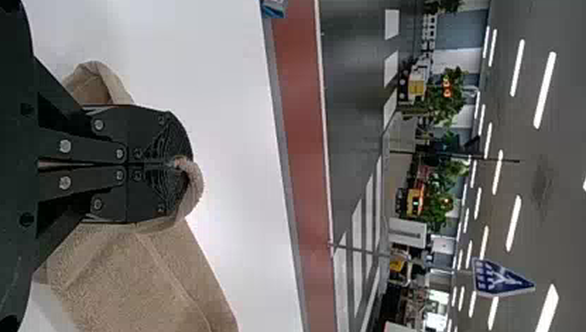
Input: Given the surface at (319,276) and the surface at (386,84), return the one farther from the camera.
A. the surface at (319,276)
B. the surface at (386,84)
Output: B
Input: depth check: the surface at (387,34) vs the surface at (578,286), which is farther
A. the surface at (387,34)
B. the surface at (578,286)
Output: A
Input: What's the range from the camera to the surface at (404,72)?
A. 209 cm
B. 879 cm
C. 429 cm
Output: B
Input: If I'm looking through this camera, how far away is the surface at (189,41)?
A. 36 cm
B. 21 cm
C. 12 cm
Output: A
